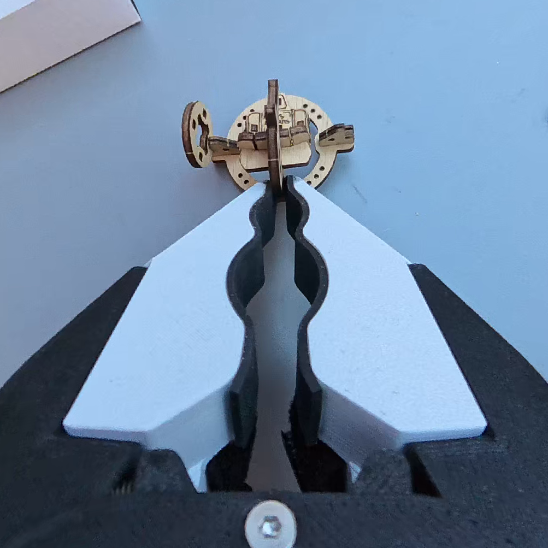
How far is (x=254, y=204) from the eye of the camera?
11.7 cm

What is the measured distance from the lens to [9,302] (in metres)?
0.16

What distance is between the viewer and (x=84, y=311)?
0.09m

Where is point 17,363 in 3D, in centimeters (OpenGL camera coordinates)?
(-8.9, -3.0, -16.0)

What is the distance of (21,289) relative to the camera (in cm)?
16.4

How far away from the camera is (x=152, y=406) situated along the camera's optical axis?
0.07m

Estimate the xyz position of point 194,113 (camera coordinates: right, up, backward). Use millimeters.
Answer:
(-25, 51, -134)

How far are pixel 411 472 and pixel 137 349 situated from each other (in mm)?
48

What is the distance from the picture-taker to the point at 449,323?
0.08 meters

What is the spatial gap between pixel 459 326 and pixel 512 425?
0.02 metres

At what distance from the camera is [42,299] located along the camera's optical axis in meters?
0.16

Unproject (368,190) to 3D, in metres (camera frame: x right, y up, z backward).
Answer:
(0.035, 0.032, -0.158)

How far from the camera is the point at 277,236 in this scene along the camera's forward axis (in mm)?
158

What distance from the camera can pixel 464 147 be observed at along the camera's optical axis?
0.514ft
